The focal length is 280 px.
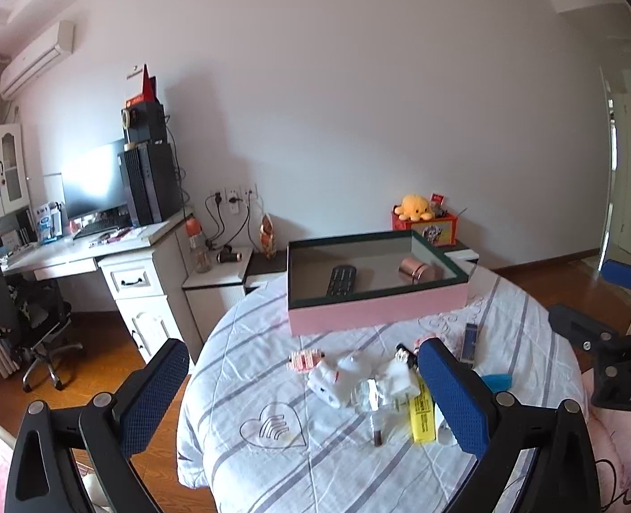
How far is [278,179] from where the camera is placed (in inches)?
55.13

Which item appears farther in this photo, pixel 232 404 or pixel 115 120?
pixel 115 120

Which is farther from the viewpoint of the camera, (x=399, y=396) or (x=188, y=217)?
(x=188, y=217)

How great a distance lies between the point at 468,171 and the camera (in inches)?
57.49

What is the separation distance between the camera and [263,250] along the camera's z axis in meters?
1.44

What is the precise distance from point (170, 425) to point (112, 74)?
1927 mm

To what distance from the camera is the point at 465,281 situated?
0.38 meters

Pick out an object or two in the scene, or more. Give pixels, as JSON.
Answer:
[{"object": "glass vial", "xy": [372, 407]}]

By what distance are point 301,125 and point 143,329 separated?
126.4 centimetres

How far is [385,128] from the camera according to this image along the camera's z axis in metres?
1.34

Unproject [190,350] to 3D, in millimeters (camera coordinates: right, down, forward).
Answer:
(-581, 441, 1150)

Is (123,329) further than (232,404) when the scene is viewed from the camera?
Yes

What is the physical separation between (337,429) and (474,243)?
177.1 centimetres

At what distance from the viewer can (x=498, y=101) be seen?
1.30m

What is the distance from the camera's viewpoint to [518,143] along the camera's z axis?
140.7 centimetres

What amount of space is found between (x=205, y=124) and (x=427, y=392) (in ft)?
4.83

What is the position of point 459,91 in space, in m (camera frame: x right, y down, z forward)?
(0.877, -0.983, 1.279)

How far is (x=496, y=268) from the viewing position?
5.708 ft
